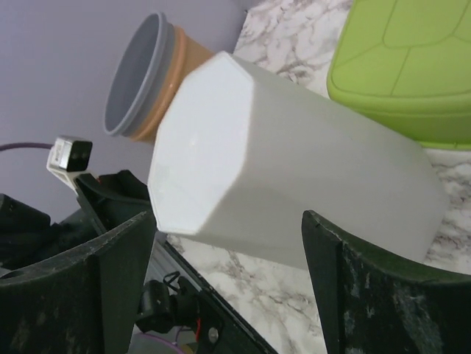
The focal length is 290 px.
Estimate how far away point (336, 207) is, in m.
0.242
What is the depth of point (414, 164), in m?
0.314
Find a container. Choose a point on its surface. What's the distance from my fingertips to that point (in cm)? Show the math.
Where the fingertips would meet: pixel (226, 217), depth ~ 14.9 cm
Container: pixel (294, 184), depth ~ 21.2 cm
Ahead = object depth - fingertip depth = 21.2 - 14.9 = 6.3 cm
Right of the fingertips ~ 4.8 cm
Down from the fingertips ~ -1.5 cm
Total distance = sqrt(ahead**2 + right**2 + down**2) = sqrt(6.3**2 + 4.8**2 + (-1.5)**2) = 8.1 cm
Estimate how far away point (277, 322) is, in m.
0.477
